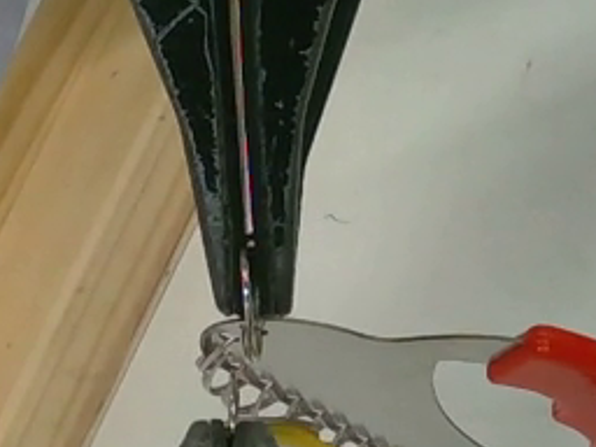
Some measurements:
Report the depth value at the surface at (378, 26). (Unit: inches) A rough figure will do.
19 inches.

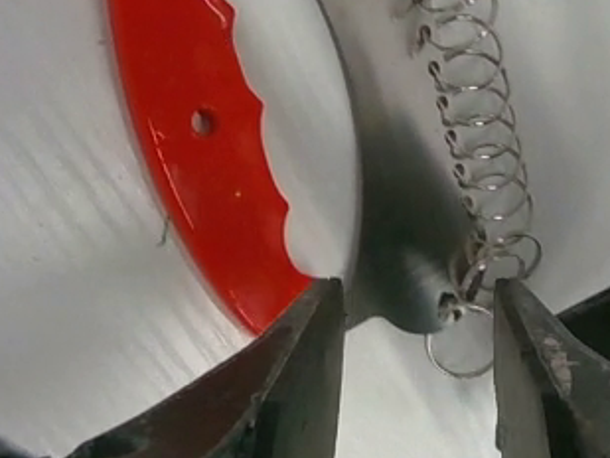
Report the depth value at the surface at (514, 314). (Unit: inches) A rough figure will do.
5 inches.

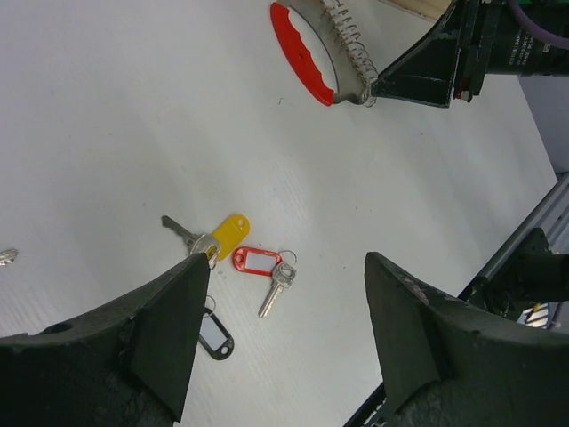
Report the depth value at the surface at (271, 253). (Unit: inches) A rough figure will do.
12 inches.

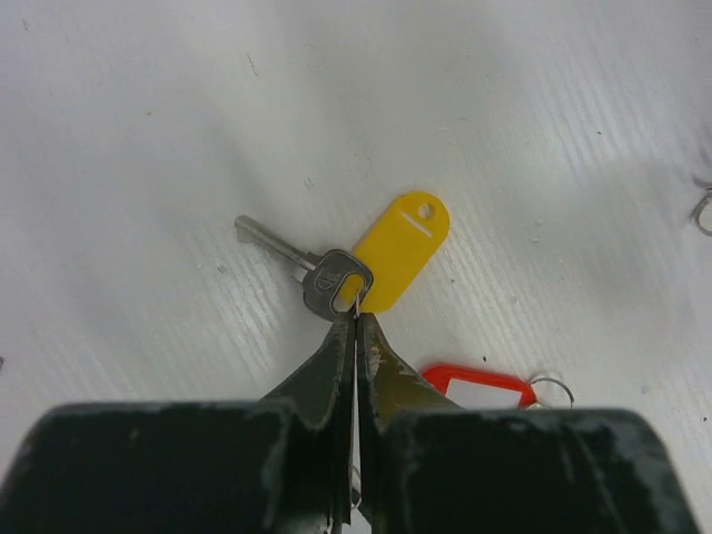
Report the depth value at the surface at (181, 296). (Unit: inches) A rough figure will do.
6 inches.

